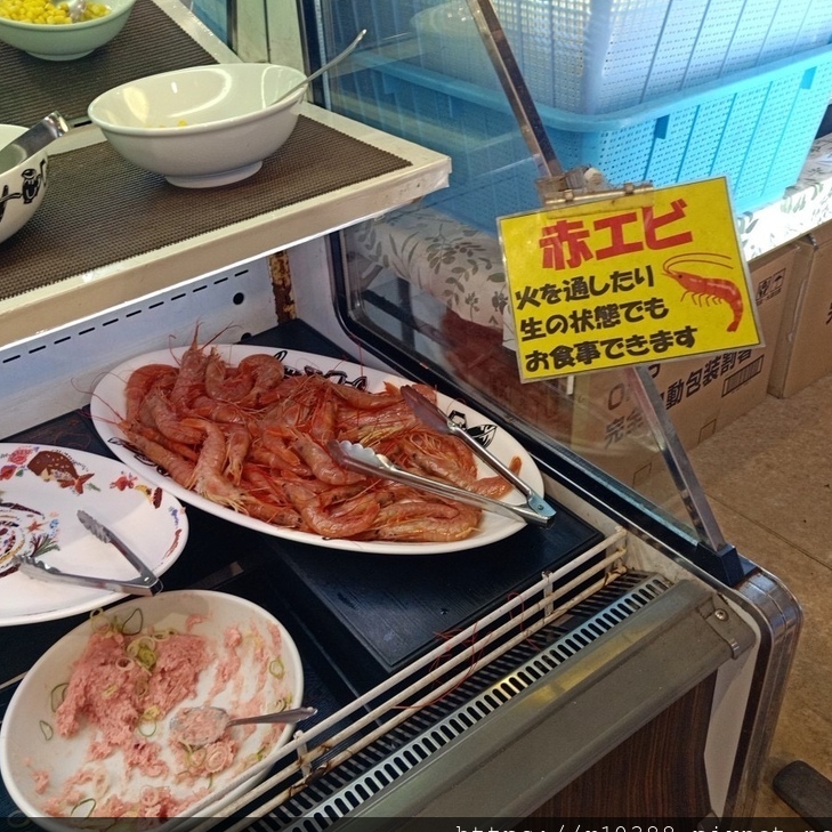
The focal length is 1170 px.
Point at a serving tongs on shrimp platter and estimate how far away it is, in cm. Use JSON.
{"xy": [429, 484], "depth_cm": 106.2}
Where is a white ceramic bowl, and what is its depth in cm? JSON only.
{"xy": [201, 121], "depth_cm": 100.2}
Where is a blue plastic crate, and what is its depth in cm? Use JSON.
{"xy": [615, 143], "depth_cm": 123.6}
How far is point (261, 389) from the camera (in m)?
1.226
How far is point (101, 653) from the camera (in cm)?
98.2
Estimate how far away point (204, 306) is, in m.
1.296
